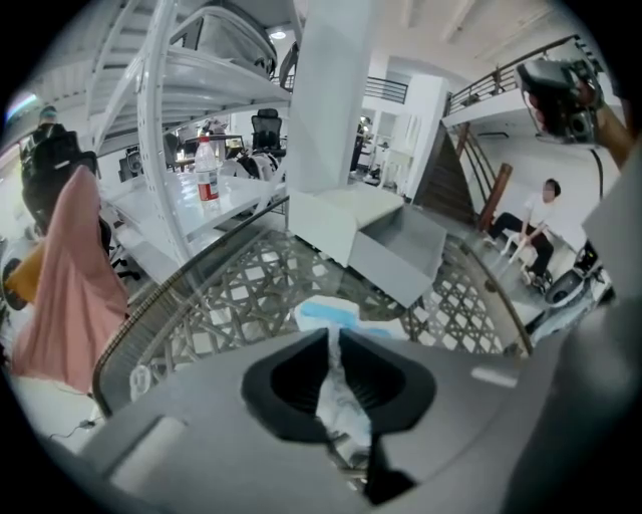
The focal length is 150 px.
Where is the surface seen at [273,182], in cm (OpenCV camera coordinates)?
(-20.9, -30.4, 55.3)

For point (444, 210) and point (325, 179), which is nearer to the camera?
point (325, 179)

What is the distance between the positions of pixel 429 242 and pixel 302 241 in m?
0.305

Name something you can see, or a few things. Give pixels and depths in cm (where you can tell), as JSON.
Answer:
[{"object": "person", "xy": [543, 215]}, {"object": "bottle", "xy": [206, 171], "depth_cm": 33.0}, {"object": "white column", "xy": [331, 90]}, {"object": "box", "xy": [402, 251], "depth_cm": 30.3}, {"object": "pink cloth", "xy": [70, 271]}]

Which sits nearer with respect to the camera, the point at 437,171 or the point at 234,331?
the point at 234,331

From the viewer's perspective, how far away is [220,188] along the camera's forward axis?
56.4 cm

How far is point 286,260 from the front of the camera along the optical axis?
25.1 cm

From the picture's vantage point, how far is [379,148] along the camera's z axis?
2.886 meters

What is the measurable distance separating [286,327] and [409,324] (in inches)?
6.49

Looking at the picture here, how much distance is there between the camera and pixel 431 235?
325 mm

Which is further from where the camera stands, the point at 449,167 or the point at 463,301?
the point at 449,167

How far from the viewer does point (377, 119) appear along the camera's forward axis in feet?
9.270

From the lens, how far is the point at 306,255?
0.266m

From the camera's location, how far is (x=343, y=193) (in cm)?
31.9

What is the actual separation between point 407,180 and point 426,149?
0.523 meters

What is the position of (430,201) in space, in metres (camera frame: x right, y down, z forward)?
(1.537, -0.830, 1.881)

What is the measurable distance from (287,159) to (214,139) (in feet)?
8.844

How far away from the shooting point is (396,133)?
2498mm
